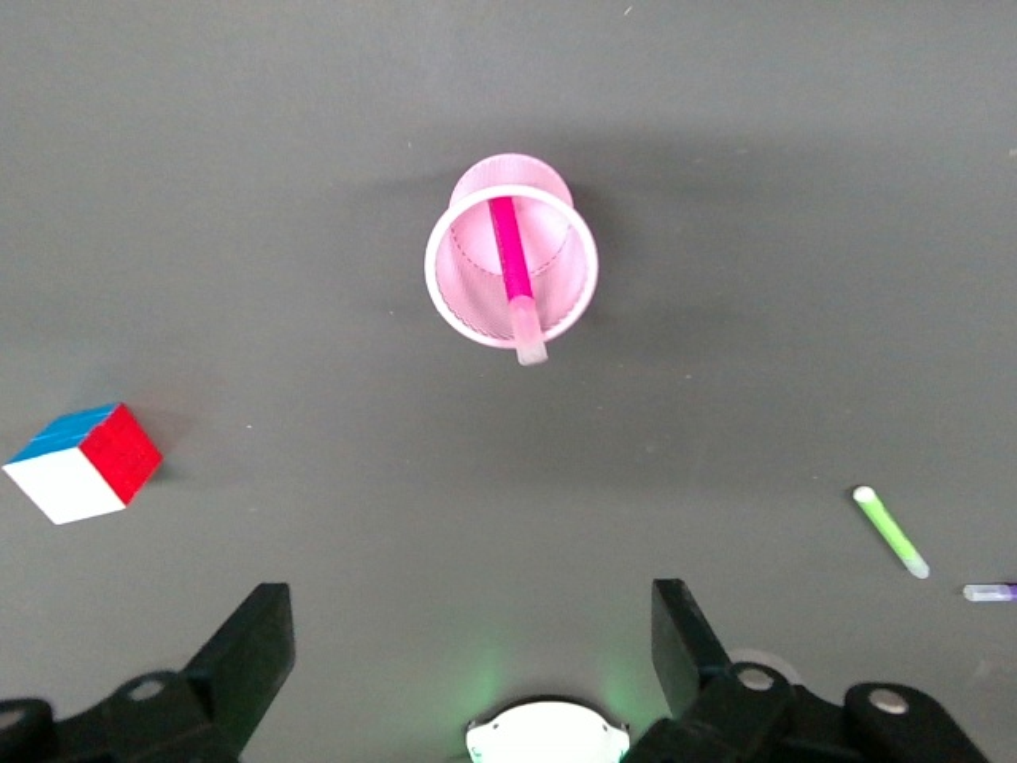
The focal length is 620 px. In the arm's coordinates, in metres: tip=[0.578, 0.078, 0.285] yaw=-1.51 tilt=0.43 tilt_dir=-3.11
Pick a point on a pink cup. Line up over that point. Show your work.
Pink cup: at (467, 282)
Spot straight below the gripper: (501, 266)
Gap right in the picture: about -0.020 m
Gap up in the picture: about 0.001 m
Picture right, in the arm's axes = (cos(yaw), sin(yaw)) = (cos(-1.51), sin(-1.51)) = (0.061, -0.998)
Picture up, in the arm's axes = (-sin(yaw), cos(yaw)) = (0.998, 0.061)
Move = gap right * picture right + gap up * picture up = -0.020 * (0.061, -0.998) + 0.001 * (0.998, 0.061) = (0.000, 0.020) m
New position = tip + move = (0.578, 0.078) + (0.000, 0.020) = (0.578, 0.098) m
Length of the move = sqrt(0.000^2 + 0.020^2) = 0.02000 m
Lined up before moving (within 0.02 m)? 0.02000 >= 0.02, so no
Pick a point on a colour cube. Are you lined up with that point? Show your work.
Colour cube: at (89, 461)
Spot straight below the gripper: (501, 266)
Gap right in the picture: about -0.297 m
Gap up in the picture: about -0.121 m
Picture right, in the arm's axes = (cos(yaw), sin(yaw)) = (cos(-1.51), sin(-1.51)) = (0.061, -0.998)
Picture up, in the arm's axes = (-sin(yaw), cos(yaw)) = (0.998, 0.061)
Move = gap right * picture right + gap up * picture up = -0.297 * (0.061, -0.998) + (-0.121) * (0.998, 0.061) = (-0.139, 0.289) m
New position = tip + move = (0.578, 0.078) + (-0.139, 0.289) = (0.439, 0.367) m
Length of the move = sqrt((-0.139)^2 + 0.289^2) = 0.321 m
Lined up (within 0.02 m)? 0.321 >= 0.02, so no
